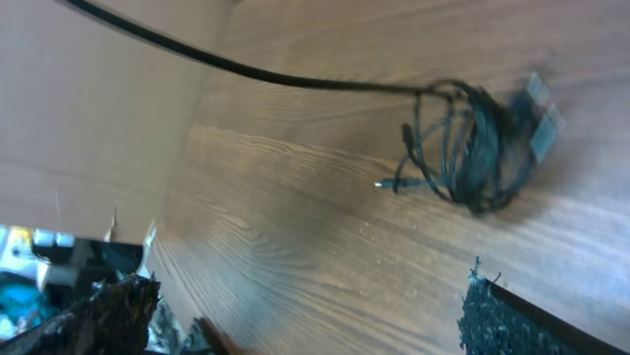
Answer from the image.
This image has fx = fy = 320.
Question: Range to point column 223, row 296? Tell me briefly.
Answer: Around 22.9in.

Question: point column 462, row 67 further from lens than point column 523, row 135
Answer: yes

Question: please estimate depth for point column 287, row 315
Tell me briefly.
Answer: 17.9in or so.

Question: Report the depth value at point column 431, row 266. Tell me briefly.
Answer: Roughly 12.9in.

Question: distance camera point column 254, row 338
Tell me briefly.
Answer: 19.4in or so.

Question: depth from camera for point column 241, row 40
Tell me briefly.
Answer: 32.6in or so.

Question: Next, the distance between point column 462, row 67 and point column 223, row 296. Tell me briefly.
Answer: Close to 20.7in.

